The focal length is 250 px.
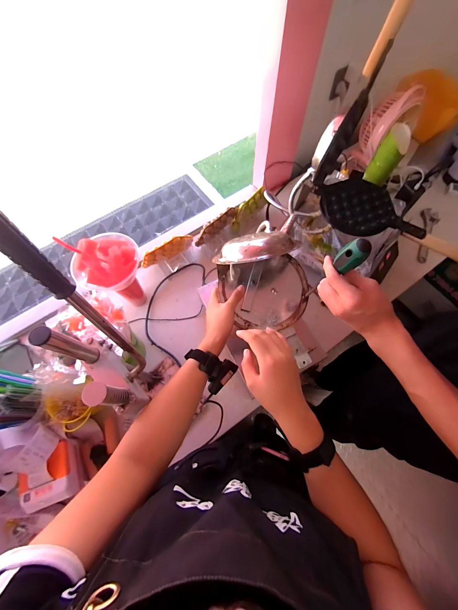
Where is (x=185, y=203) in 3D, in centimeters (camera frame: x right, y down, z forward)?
(-39.8, -91.7, 224.2)

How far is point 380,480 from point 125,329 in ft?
4.694

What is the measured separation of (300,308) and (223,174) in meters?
2.267

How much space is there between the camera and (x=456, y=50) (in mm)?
1078

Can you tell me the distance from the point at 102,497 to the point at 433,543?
1547 millimetres

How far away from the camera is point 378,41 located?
41.0cm

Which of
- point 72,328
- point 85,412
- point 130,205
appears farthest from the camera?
point 130,205

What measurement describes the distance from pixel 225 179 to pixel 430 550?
2.808 m

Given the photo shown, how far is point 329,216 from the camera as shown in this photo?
0.670m

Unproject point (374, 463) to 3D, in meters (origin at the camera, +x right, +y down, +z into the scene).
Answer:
(0.722, 0.788, 1.234)

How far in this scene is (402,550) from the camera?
1141 millimetres

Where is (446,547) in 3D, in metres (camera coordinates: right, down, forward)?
(0.937, 1.046, 1.067)

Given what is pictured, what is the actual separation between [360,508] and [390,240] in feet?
2.222

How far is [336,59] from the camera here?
80.5 centimetres

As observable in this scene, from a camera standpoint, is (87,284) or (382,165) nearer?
(87,284)

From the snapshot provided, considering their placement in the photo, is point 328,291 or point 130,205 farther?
point 130,205

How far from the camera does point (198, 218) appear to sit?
3.047ft

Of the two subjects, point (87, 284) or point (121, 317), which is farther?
point (87, 284)

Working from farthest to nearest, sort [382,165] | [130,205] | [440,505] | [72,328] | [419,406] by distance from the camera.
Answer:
[130,205]
[440,505]
[382,165]
[72,328]
[419,406]

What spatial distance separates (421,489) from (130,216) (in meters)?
2.605

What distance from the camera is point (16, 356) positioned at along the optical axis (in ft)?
2.571

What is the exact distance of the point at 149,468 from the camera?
349 millimetres

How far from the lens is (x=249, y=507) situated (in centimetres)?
27.5
